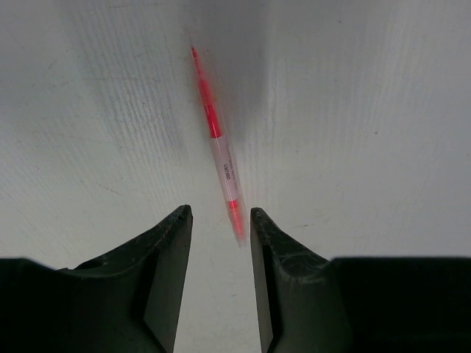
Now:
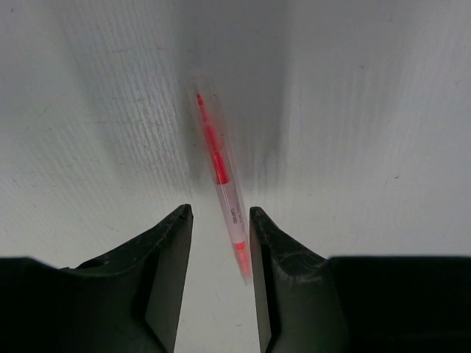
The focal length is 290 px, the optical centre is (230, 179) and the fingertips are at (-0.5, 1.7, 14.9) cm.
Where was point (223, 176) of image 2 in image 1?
[216, 130]
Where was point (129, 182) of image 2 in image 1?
[128, 140]
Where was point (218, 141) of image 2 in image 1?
[212, 95]
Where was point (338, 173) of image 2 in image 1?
[322, 129]
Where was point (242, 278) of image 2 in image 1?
[236, 240]
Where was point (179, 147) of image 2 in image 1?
[176, 103]
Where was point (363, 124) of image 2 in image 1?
[343, 79]
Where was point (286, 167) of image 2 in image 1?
[274, 123]
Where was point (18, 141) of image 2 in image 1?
[23, 99]
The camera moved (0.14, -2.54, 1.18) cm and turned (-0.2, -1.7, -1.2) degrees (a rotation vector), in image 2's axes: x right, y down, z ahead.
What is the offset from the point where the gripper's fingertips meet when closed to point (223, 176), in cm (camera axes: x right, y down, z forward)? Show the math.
In image 1: (216, 130)
Lens distortion: small
Corrected for the turn = (216, 130) rotated by (0.2, 1.7, 1.2) degrees = (226, 129)
Shift in y = 129 - 176 = -47 px
Pixels from centre = 129 - 179 = -50 px
Depth = (focal length * move down - pixels from centre * move ahead) / shift = (290 * (-2.54) - (-50) * 1.18) / (-47) = (-736.6 - (-59)) / (-47) = -677.6 / (-47) = 14.4 cm
Right of the camera = (x - centre x) * depth / focal length = (223 - 230) * 14.4 / 290 = -0.3 cm
Down from the camera = (y - centre y) * depth / focal length = (176 - 179) * 14.4 / 290 = -0.1 cm
Offset = (right, down, depth) - fingertips = (-0.3, -0.1, 14.4) - (-0.5, 1.7, 14.9) = (0.2, -1.8, -0.5) cm
Between the fingers? maybe
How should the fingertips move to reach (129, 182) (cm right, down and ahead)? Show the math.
In image 1: (128, 140)
Lens distortion: small
Corrected for the turn = (128, 140) rotated by (0.2, 1.7, 1.2) degrees = (138, 137)
Shift in y = 137 - 182 = -45 px
Pixels from centre = 137 - 179 = -42 px
Depth = (focal length * move down - pixels from centre * move ahead) / shift = (290 * (-2.54) - (-42) * 1.18) / (-45) = (-736.6 - (-49.56)) / (-45) = -687.04 / (-45) = 15.3 cm
Right of the camera = (x - centre x) * depth / focal length = (129 - 230) * 15.3 / 290 = -5.3 cm
Down from the camera = (y - centre y) * depth / focal length = (182 - 179) * 15.3 / 290 = 0.2 cm
Offset = (right, down, depth) - fingertips = (-5.3, 0.2, 15.3) - (-0.5, 1.7, 14.9) = (-4.8, -1.5, 0.4) cm
Between the fingers? maybe
